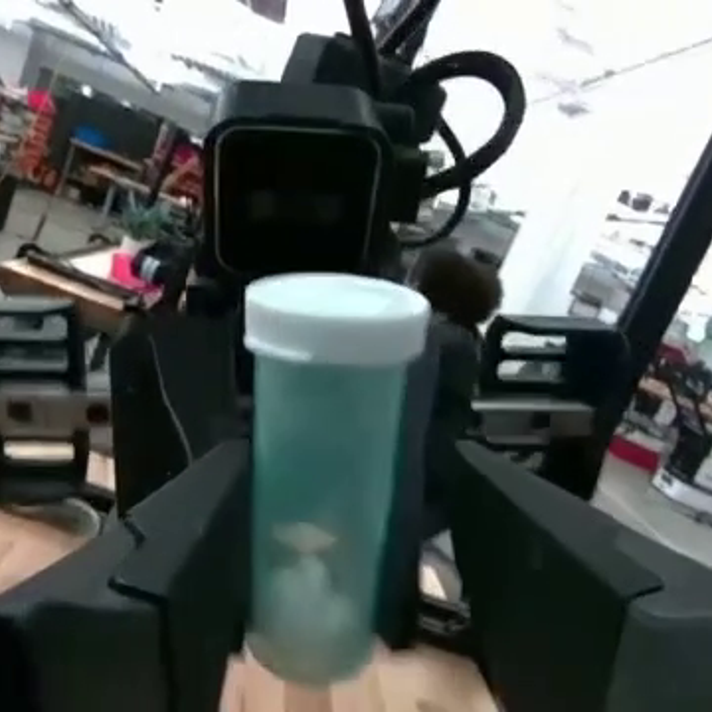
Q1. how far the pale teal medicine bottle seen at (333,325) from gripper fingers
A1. 3 centimetres

